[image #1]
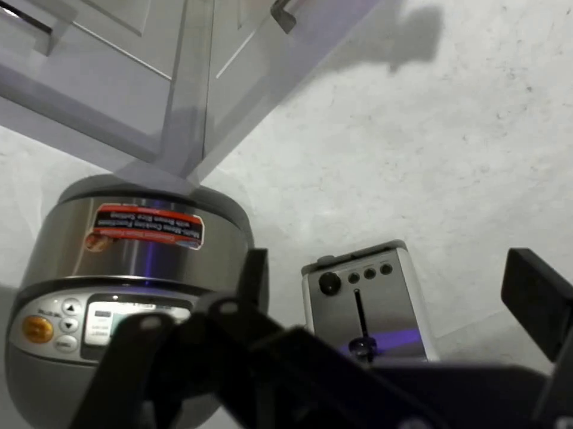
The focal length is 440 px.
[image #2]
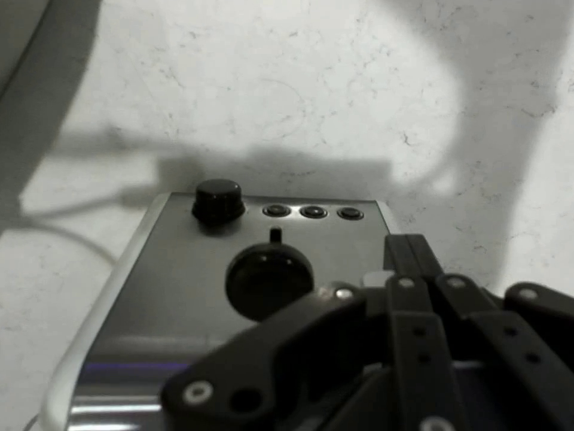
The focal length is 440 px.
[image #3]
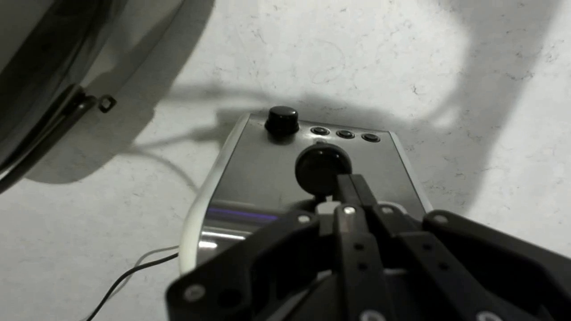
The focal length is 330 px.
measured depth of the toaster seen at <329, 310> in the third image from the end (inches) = 22
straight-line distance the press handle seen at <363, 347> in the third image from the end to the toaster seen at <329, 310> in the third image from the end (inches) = 3
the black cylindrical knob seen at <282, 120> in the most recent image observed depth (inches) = 11
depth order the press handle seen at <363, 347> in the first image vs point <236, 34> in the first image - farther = point <236, 34> in the first image
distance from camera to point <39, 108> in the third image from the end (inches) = 18
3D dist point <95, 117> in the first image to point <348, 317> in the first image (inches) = 15
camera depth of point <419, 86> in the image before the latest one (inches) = 11
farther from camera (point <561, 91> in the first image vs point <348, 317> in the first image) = point <348, 317> in the first image
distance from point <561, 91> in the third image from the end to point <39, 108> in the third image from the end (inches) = 21
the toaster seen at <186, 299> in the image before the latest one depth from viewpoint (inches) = 8
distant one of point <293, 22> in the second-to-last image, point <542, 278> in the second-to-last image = point <542, 278> in the second-to-last image
